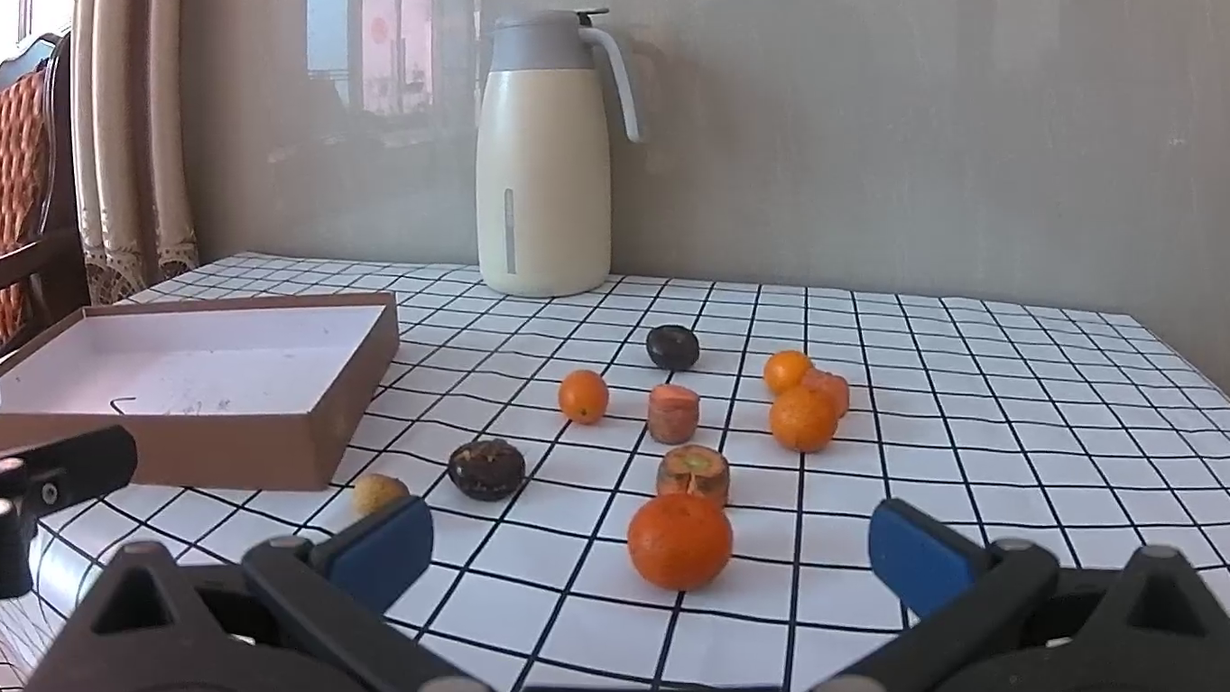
the cream thermos jug width - 13 cm.
the big orange at (678, 539)_width - 4 cm.
measured depth of the big orange at (678, 539) - 26 cm.
closest between the dark small fruit at (672, 346) and the cream thermos jug - The dark small fruit.
the brown box camera distance - 42 cm.
